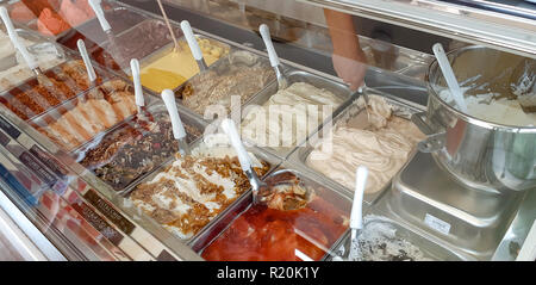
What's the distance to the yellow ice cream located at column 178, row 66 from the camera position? Roughly 5.4 ft.
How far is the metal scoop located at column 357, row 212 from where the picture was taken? Depth: 3.3 ft.
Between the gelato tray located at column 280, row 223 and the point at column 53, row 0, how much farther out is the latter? Something like 2.7 ft.
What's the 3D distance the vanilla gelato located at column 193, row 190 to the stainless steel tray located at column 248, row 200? Roughly 0.4 ft in a straight line.
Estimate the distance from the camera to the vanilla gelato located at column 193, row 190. 4.1 ft, roughly.
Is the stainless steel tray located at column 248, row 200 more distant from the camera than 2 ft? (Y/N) Y.
